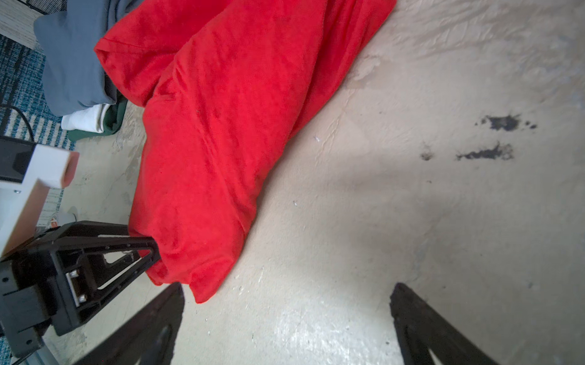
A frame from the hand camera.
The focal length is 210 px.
The spot at pixel (409, 233) sits 13.1 cm from the camera.
The depth of the spot at pixel (360, 330) is 13.5 cm.
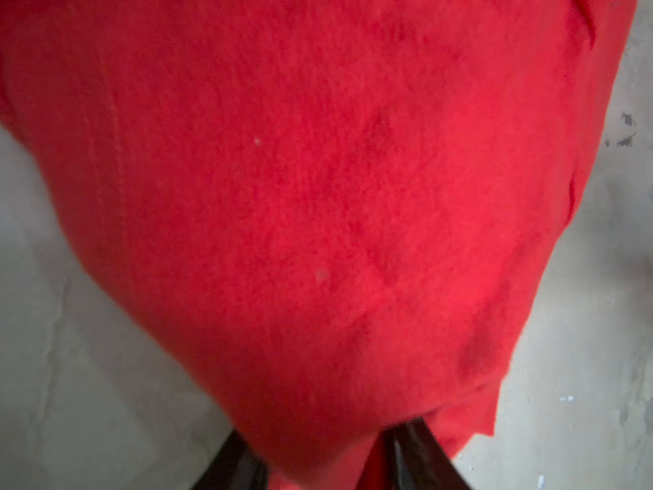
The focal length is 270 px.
The spot at pixel (206, 68) sits 6.6 cm from the camera.
The depth of the spot at pixel (37, 105) is 6.8 cm.
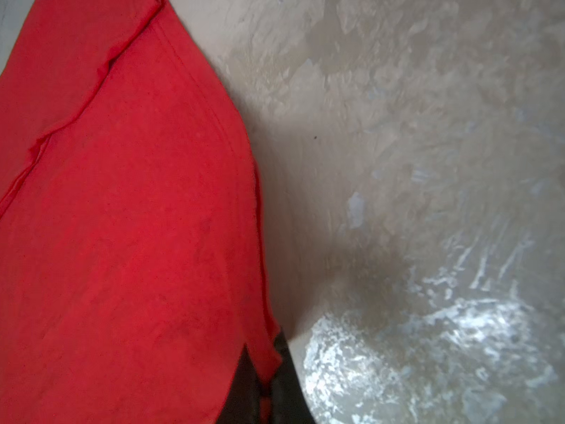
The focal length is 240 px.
The spot at pixel (83, 277) sits 18.7 cm from the camera.
The depth of the spot at pixel (118, 104) is 16.9 cm.
